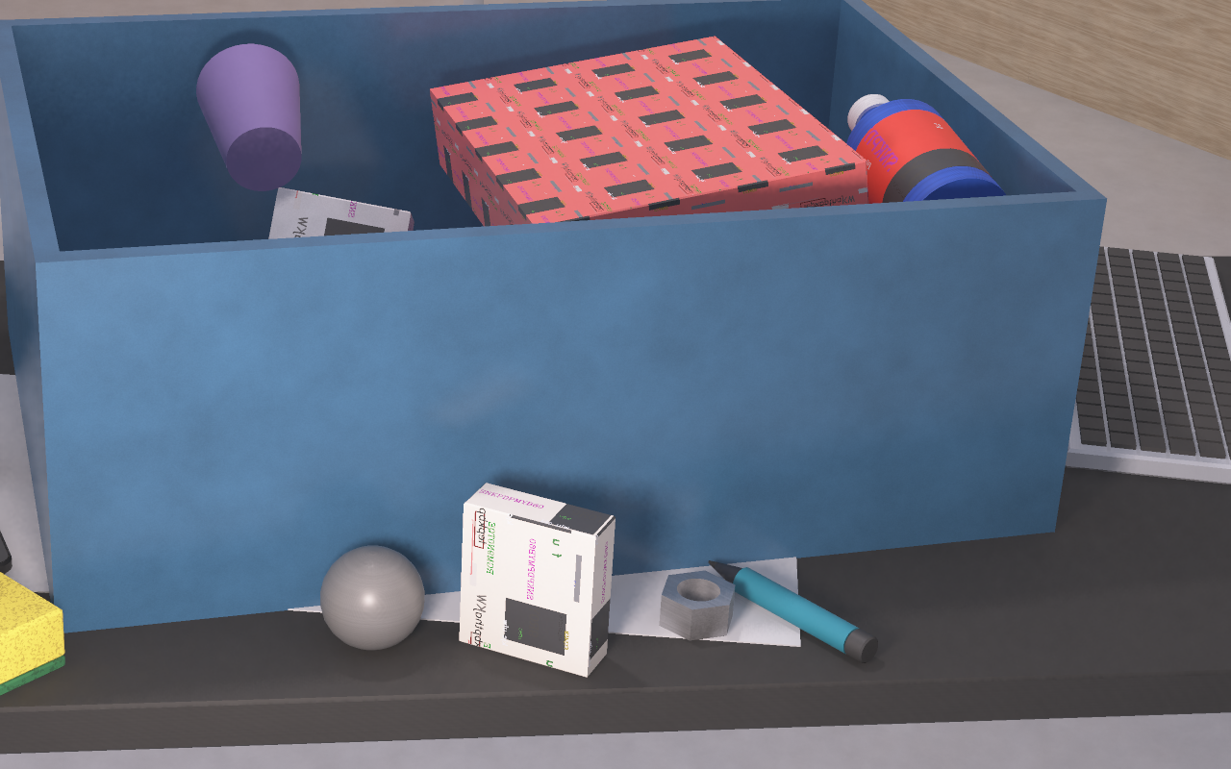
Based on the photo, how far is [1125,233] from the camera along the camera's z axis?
13.039ft

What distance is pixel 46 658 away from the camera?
4.139 feet

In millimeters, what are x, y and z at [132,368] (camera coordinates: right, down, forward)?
(-252, -8, 1246)

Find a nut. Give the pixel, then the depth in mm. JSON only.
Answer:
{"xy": [696, 605], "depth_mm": 1326}

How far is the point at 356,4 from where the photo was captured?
4.86 meters

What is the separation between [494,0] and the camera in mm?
4940

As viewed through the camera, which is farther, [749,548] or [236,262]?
[749,548]

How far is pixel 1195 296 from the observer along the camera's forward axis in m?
1.77

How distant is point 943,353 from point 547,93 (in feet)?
1.09

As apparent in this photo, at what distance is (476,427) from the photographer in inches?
51.98

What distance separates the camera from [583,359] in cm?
132.1

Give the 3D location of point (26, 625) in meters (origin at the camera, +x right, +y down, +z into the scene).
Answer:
(-0.307, 0.125, 1.244)

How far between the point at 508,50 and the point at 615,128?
0.20 metres

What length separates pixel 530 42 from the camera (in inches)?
64.83

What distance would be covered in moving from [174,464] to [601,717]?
0.874ft

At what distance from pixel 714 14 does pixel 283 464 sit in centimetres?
54.6

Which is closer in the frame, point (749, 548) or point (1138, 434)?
point (749, 548)

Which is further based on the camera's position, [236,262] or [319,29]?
[319,29]
